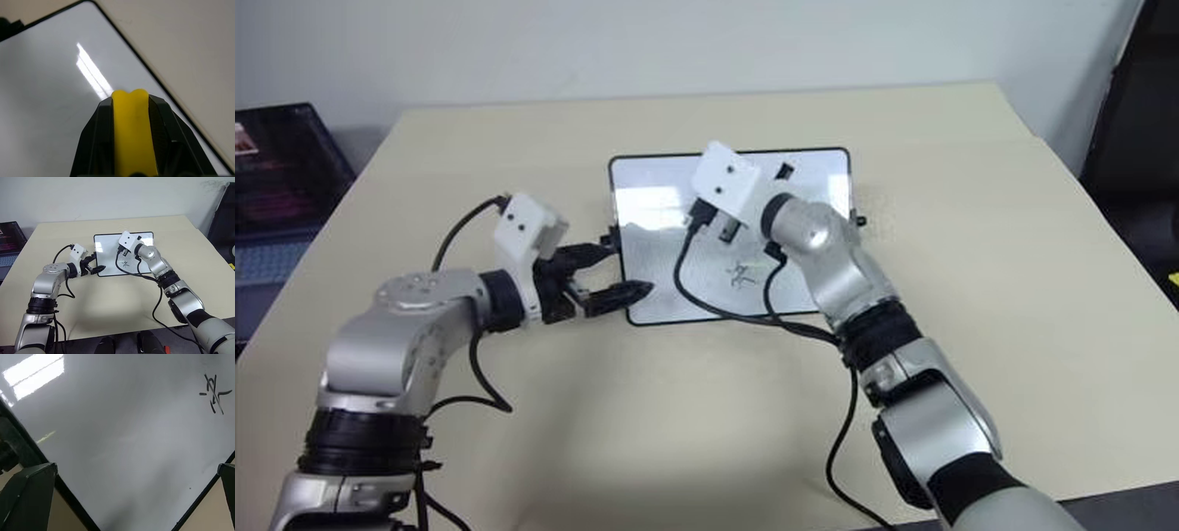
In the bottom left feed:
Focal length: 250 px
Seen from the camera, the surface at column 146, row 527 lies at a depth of 15 cm.
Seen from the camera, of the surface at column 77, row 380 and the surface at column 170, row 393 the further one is the surface at column 170, row 393.
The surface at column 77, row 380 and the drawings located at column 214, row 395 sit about 11 cm from each other.
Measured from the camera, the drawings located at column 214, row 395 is 19 cm away.
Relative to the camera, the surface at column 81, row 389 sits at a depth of 14 cm.
